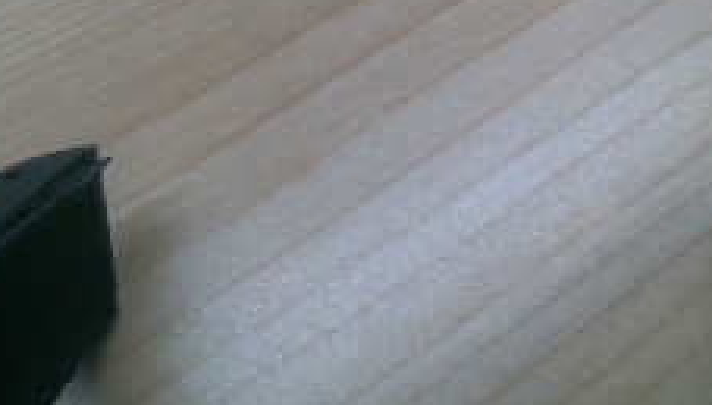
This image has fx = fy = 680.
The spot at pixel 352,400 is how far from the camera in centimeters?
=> approximately 9.4 centimetres
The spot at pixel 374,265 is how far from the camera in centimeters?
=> approximately 10.0 centimetres
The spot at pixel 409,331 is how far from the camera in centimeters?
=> approximately 9.7 centimetres
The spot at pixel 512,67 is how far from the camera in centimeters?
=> approximately 11.1 centimetres
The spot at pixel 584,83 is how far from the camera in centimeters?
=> approximately 11.0 centimetres
